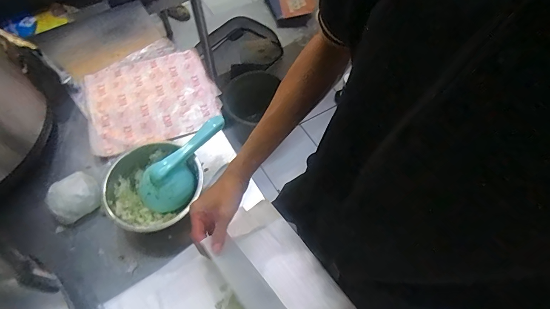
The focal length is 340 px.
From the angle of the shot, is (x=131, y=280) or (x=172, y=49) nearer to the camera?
(x=131, y=280)

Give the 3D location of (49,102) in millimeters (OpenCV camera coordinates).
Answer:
(-472, -109, 702)

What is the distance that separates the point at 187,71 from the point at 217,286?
1.669ft

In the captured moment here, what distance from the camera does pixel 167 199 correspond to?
0.58 metres

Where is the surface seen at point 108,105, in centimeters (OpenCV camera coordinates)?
(-37.5, -11.0, 75.8)

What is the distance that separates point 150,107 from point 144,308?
16.60 inches

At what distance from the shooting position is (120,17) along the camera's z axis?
3.063ft

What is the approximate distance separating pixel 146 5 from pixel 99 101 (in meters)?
0.38

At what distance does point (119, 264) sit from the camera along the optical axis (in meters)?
0.59

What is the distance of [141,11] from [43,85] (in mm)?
397

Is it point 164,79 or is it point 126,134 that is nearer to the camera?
point 126,134

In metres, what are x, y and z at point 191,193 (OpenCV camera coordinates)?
(-0.150, 0.069, 0.602)

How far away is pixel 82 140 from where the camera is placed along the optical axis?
2.619 ft

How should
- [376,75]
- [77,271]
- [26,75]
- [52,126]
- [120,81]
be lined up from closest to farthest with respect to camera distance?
[376,75] → [77,271] → [26,75] → [52,126] → [120,81]

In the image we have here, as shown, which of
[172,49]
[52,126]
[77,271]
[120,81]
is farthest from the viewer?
[172,49]

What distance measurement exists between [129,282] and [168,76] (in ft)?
1.55

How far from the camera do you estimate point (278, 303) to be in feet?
1.80

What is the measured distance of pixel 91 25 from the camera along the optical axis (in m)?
0.92

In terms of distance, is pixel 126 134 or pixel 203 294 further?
pixel 126 134

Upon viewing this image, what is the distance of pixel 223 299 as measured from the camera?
564mm

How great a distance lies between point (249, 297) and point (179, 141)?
0.35 meters

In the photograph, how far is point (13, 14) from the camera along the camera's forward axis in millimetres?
874

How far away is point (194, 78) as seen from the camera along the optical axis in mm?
809
